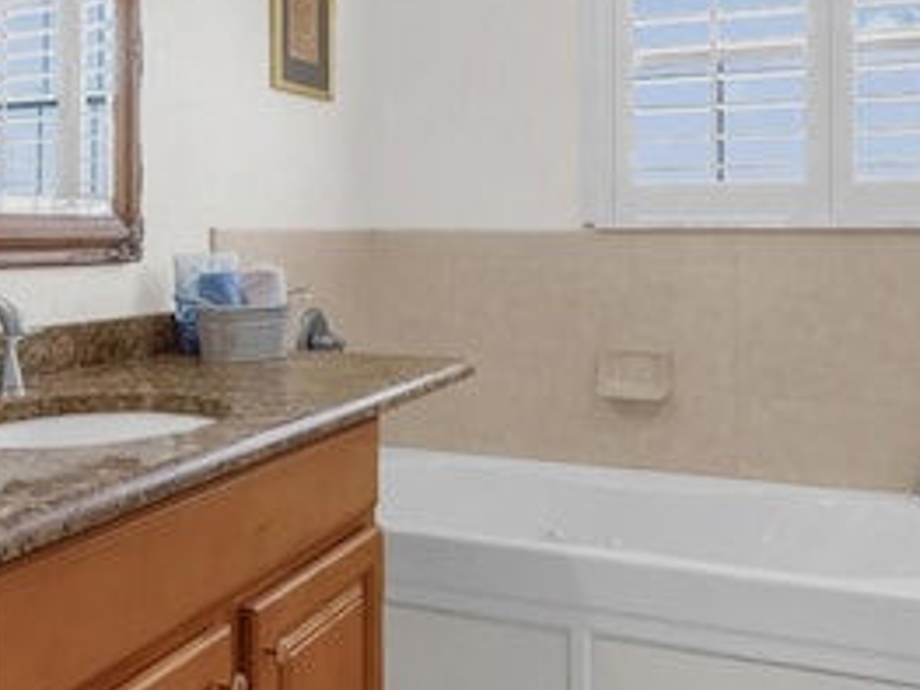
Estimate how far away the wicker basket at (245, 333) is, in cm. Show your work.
Edge pixels: (197, 333), (291, 331)
Physical size ≈ 17.6 cm
Size in pixels = sqrt((291 - 197)^2 + (333 - 331)^2) = 94 px
Focal length ≈ 1070 px
Distance from the camera = focal length * physical size / size in pixels = 1070 * 17.6 / 94 = 200.3 cm
